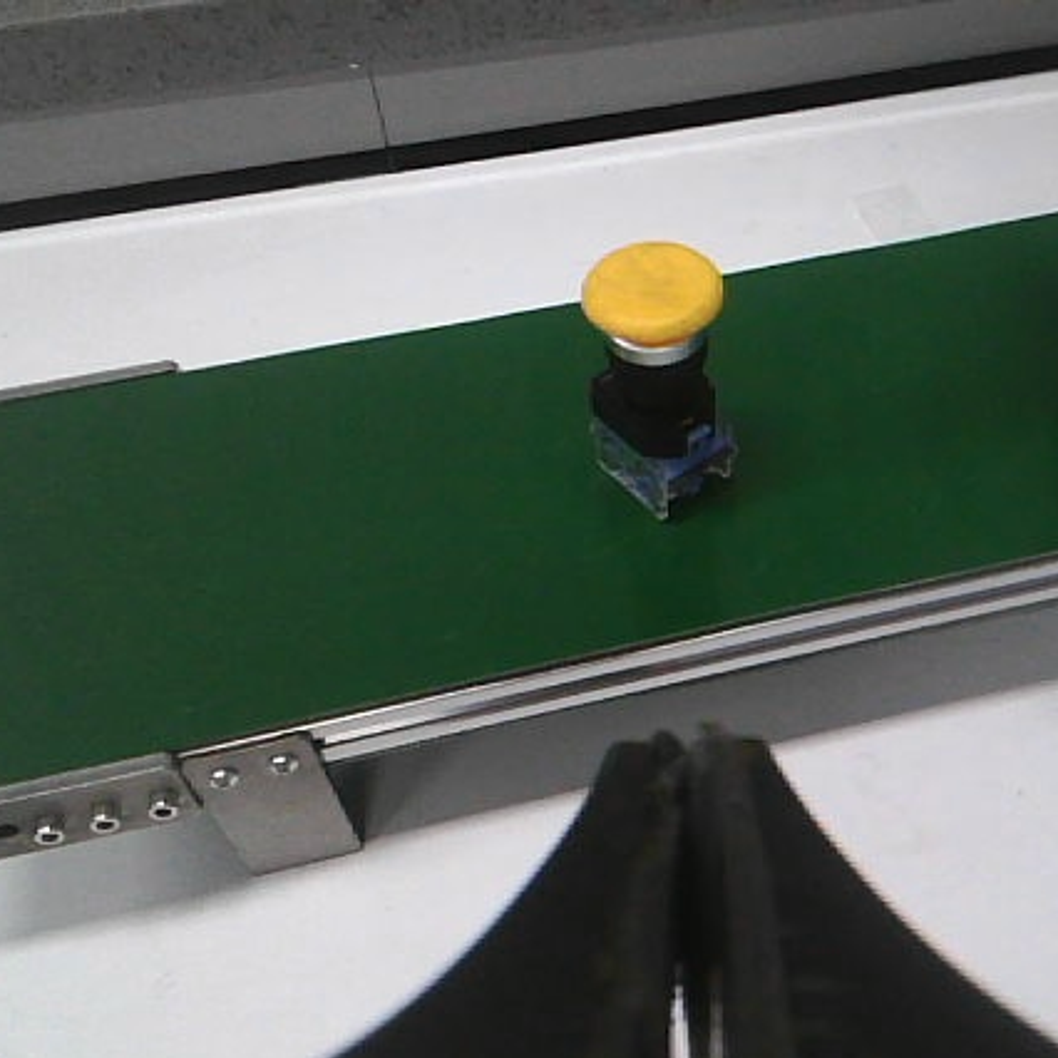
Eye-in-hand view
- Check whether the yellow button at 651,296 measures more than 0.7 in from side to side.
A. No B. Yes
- B
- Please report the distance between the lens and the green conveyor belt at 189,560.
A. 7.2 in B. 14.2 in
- B
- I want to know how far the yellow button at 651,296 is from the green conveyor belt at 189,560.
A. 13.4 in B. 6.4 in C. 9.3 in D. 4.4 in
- B
